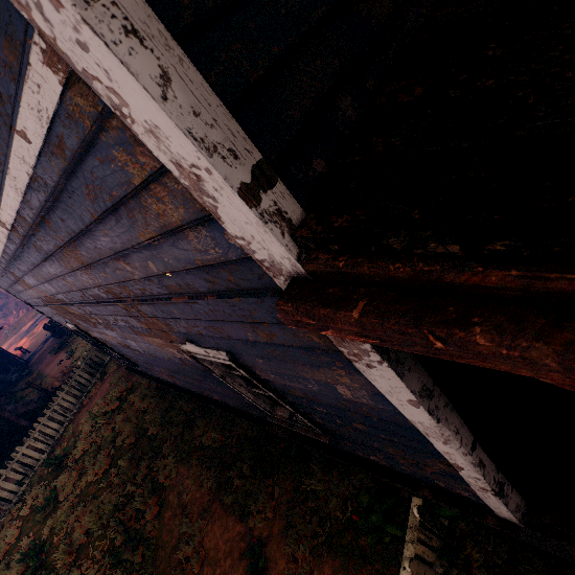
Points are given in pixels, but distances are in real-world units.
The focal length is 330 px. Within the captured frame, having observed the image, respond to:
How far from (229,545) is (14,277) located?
559 cm

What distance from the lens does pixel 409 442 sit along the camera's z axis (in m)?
2.35

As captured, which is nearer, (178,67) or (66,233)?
(178,67)

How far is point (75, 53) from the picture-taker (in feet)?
2.73

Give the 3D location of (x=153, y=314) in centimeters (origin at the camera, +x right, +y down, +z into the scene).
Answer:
(-112, 22, 285)

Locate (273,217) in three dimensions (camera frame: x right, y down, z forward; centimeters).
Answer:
(-4, -22, 107)

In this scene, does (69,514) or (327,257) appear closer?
(327,257)

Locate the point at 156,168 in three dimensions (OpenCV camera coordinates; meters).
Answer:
(-0.43, -0.39, 1.10)

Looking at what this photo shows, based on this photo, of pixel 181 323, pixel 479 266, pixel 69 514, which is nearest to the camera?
pixel 479 266

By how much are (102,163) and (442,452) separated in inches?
93.5

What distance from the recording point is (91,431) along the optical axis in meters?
11.3

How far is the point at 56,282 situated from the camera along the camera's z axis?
13.1 feet

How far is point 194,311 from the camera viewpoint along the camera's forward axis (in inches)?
86.6

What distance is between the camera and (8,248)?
3.58 meters

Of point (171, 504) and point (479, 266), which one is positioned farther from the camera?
point (171, 504)

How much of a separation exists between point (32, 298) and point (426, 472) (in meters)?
7.45

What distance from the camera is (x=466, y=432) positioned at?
201 centimetres

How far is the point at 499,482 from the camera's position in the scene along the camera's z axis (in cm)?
236

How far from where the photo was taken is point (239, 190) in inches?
39.1

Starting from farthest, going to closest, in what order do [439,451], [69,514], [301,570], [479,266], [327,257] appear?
1. [69,514]
2. [301,570]
3. [439,451]
4. [327,257]
5. [479,266]

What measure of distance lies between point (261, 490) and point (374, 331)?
238 inches

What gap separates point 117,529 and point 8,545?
4927 mm

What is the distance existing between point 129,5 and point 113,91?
20cm
